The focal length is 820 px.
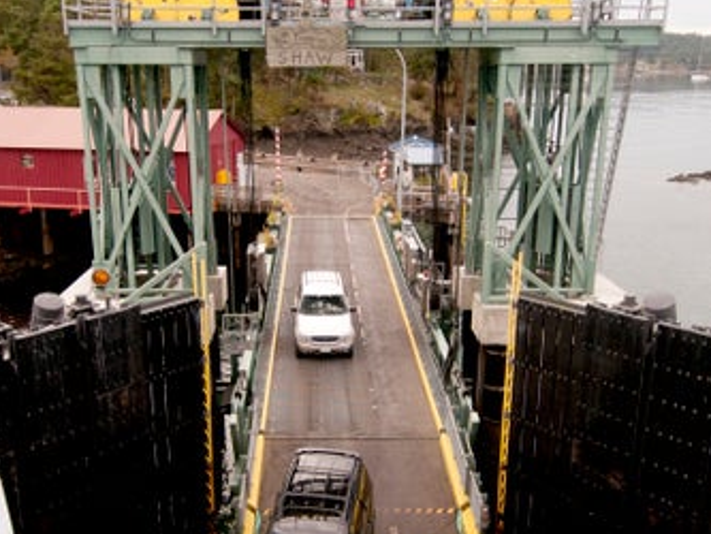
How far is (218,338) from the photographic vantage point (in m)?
19.4

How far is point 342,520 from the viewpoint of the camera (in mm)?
10853

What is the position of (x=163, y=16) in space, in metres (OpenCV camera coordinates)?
(-3.57, -4.63, 15.15)

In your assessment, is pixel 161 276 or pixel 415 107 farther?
pixel 415 107

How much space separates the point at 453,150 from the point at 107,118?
49.0 meters

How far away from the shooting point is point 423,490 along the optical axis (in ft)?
44.8

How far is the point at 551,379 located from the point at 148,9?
9.69 meters

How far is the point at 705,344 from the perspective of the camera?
36.7ft

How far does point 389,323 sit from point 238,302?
15962mm

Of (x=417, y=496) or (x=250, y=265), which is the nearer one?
(x=417, y=496)

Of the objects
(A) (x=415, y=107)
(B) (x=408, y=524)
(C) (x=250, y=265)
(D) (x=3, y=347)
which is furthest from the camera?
(A) (x=415, y=107)

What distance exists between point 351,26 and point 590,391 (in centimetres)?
788

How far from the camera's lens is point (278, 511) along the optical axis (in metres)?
11.1

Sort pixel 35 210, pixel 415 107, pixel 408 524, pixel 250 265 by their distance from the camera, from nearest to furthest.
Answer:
pixel 408 524 → pixel 250 265 → pixel 35 210 → pixel 415 107

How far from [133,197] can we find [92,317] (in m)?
4.69

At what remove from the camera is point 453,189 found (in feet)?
128

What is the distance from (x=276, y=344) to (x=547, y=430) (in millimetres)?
7812

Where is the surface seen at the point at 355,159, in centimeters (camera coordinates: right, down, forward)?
(-9, -862, 6619)

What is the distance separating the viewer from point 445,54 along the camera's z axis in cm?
1975

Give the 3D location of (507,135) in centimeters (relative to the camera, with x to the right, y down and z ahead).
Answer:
(353, -306, 1952)

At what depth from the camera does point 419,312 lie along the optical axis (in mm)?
21357

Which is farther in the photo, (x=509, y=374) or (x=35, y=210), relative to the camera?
(x=35, y=210)

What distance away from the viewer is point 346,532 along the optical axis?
1067cm
